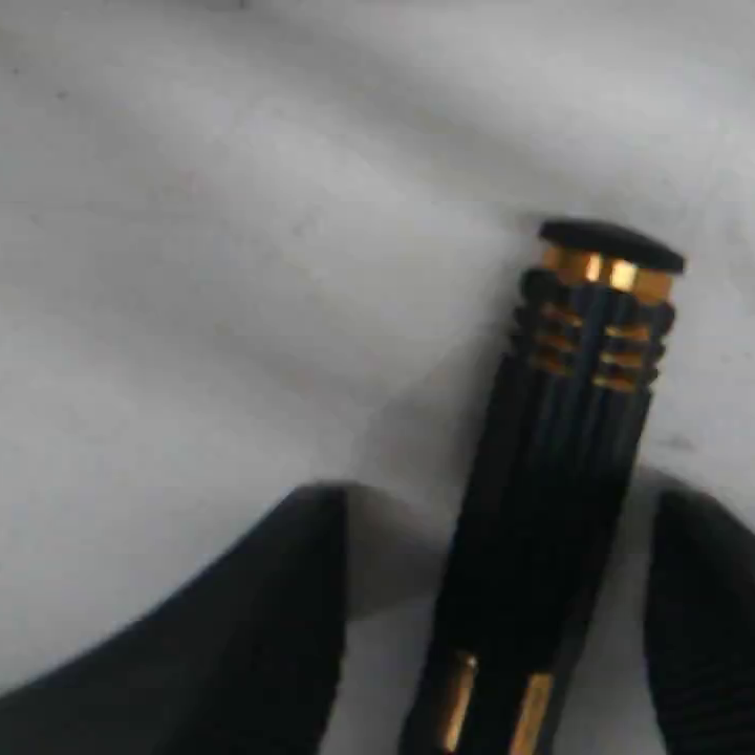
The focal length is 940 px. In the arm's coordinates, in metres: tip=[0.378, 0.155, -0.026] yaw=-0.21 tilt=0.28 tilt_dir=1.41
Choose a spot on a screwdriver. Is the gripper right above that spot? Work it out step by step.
Screwdriver: pixel (576, 419)
Going straight down, the gripper lands at: (499, 560)
Error right in the image ≈ 0.009 m
Error up in the image ≈ 0.020 m
Image right, in the arm's axes = (cos(yaw), sin(yaw)) = (cos(-0.21), sin(-0.21)) = (0.978, -0.208)
Image up, in the arm's axes = (-sin(yaw), cos(yaw)) = (0.208, 0.978)
Move = error right × image right + error up × image up = 0.009 × (0.978, -0.208) + 0.020 × (0.208, 0.978) = (0.013, 0.018) m
Goal = tip + move = (0.378, 0.155) + (0.013, 0.018) = (0.391, 0.173) m
Distance to move = √(0.013² + 0.018²) = 0.022 m
Lined up (within 0.02 m)? 0.022 ≥ 0.02, so no
